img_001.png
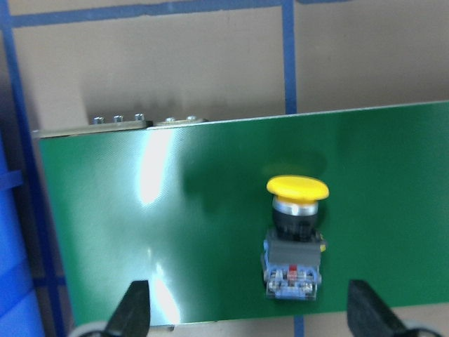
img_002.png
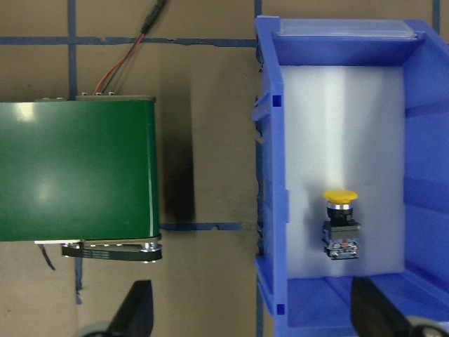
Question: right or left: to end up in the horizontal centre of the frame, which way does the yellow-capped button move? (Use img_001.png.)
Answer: left

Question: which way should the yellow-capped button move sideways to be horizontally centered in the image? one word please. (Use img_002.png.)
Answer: left

